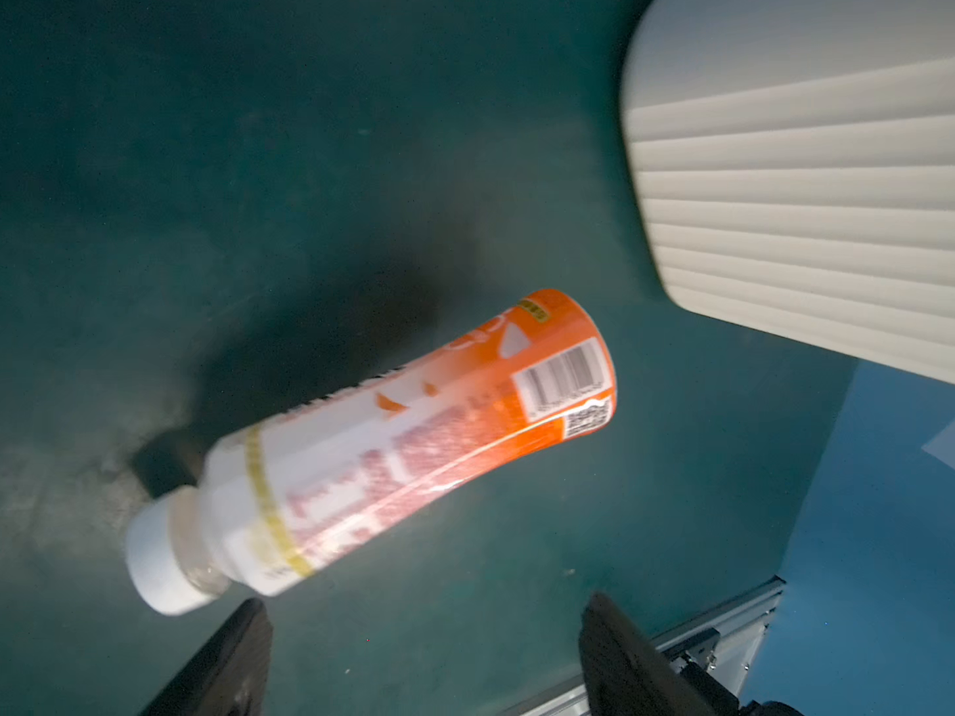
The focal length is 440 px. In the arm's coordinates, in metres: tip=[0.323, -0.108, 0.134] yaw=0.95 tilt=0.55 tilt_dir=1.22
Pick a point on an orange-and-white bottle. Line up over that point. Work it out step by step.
Orange-and-white bottle: pixel (325, 474)
Spot straight below the gripper: (322, 437)
Offset right in the image ~ -0.002 m
Offset up in the image ~ -0.009 m
Image right, in the arm's axes = (cos(yaw), sin(yaw)) = (cos(0.95), sin(0.95)) = (0.582, 0.813)
Image up, in the arm's axes = (-sin(yaw), cos(yaw)) = (-0.813, 0.582)
Move = offset right * image right + offset up * image up = -0.002 * (0.582, 0.813) + (-0.009) * (-0.813, 0.582) = (0.006, -0.007) m
Target = tip + move = (0.323, -0.108) + (0.006, -0.007) = (0.329, -0.115) m
Length of the move = sqrt(0.006**2 + (-0.007)**2) = 0.009 m
Lined up to begin with (within 0.02 m)? 0.009 < 0.02, so yes
